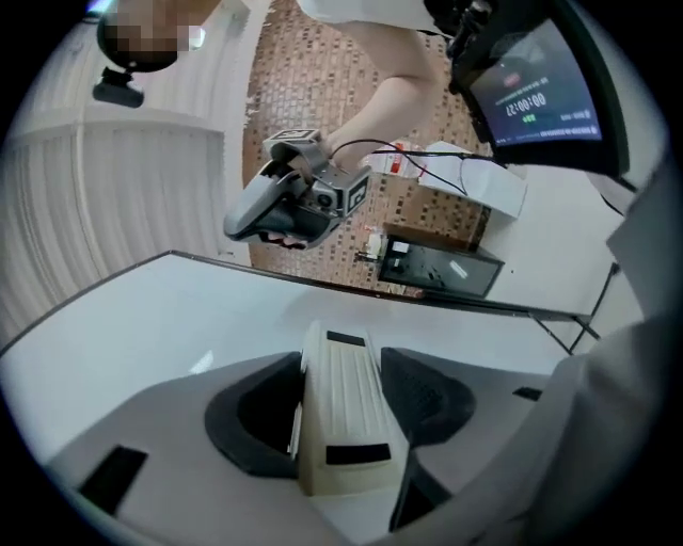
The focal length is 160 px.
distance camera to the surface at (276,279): 0.27 m.
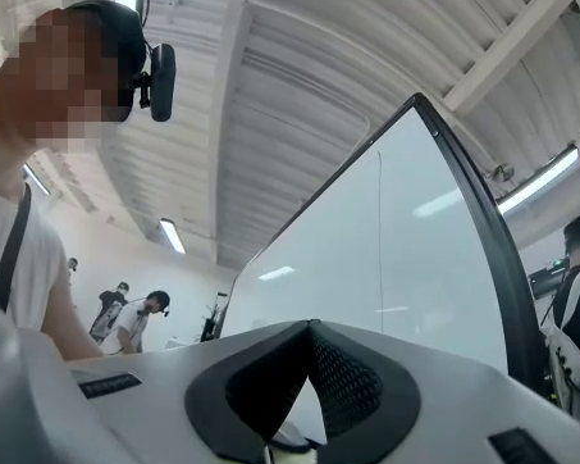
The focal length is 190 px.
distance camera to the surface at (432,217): 0.17 m.
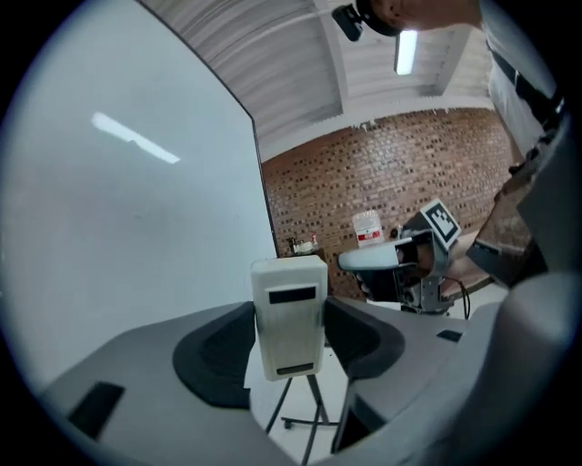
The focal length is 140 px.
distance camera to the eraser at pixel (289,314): 0.09 m.
